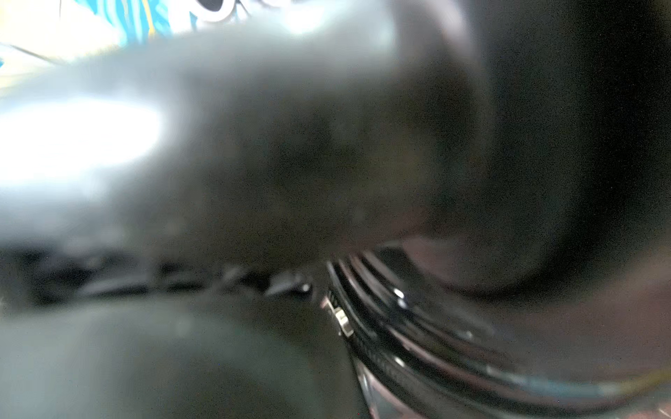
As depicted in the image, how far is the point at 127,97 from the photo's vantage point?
0.046 metres

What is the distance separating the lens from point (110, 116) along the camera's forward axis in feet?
0.151

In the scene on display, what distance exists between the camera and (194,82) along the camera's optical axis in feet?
0.152

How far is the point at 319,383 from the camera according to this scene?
0.199ft

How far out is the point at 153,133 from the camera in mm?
46

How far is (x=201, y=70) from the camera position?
4.7 cm

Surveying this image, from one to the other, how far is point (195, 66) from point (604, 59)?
0.089m

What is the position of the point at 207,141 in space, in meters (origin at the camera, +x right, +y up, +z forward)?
(-0.024, 0.012, 0.046)

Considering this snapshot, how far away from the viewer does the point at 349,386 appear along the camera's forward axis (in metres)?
0.068

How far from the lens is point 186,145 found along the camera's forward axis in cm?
4.6

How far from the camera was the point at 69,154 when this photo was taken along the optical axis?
0.047 meters

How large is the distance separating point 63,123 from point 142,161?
17mm

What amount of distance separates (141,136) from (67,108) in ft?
0.052

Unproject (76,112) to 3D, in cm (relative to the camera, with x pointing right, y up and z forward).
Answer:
(-5.0, 1.7, 4.6)

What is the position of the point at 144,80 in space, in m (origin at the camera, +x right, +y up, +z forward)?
(-0.037, 0.023, 0.046)
